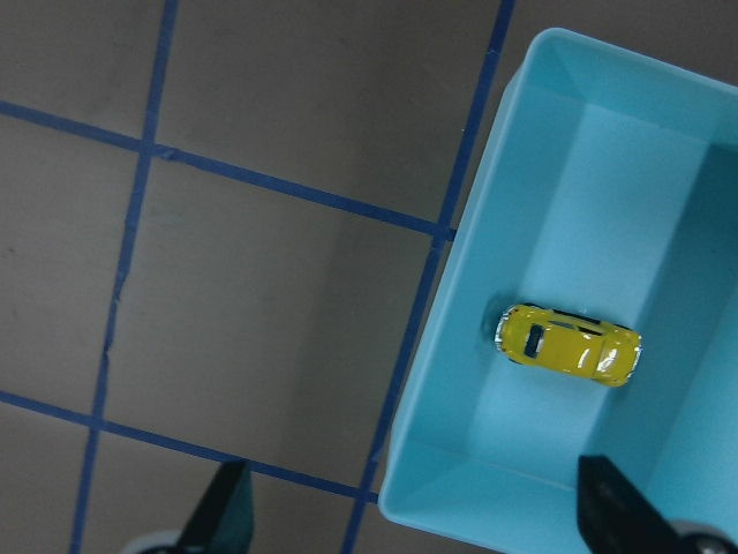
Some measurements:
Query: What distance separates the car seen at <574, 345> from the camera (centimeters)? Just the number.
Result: 40.0
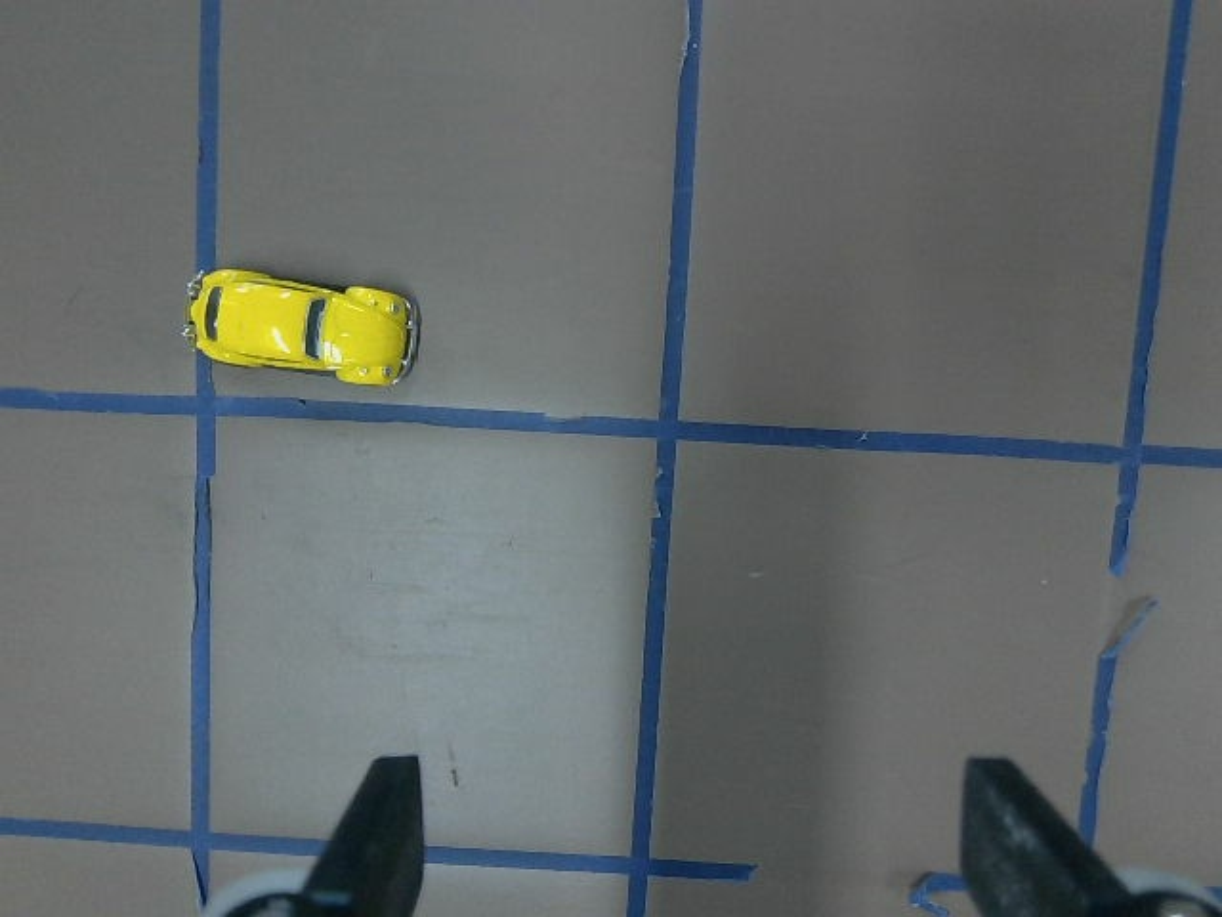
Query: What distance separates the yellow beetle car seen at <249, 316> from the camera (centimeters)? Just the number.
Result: 42.2
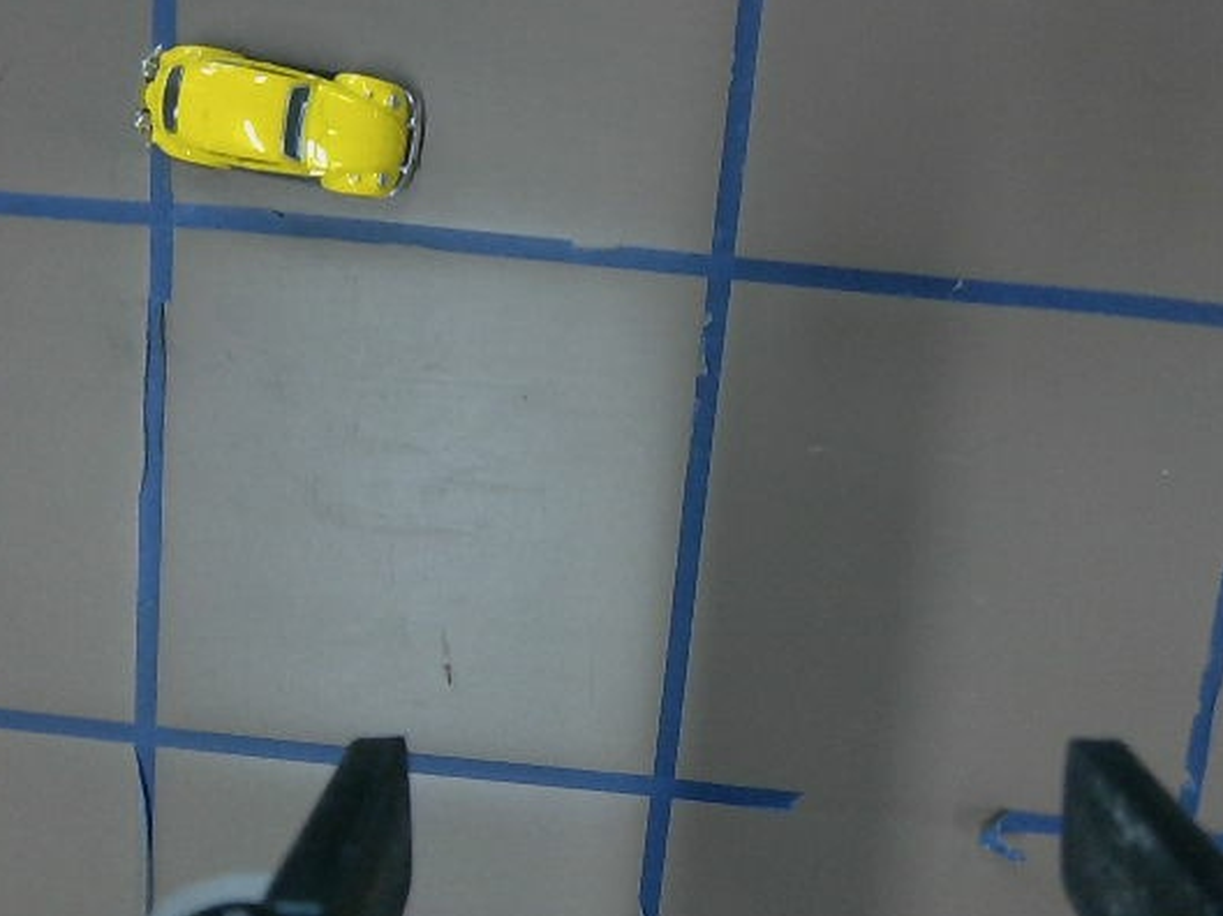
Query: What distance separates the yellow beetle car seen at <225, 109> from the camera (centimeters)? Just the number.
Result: 41.8
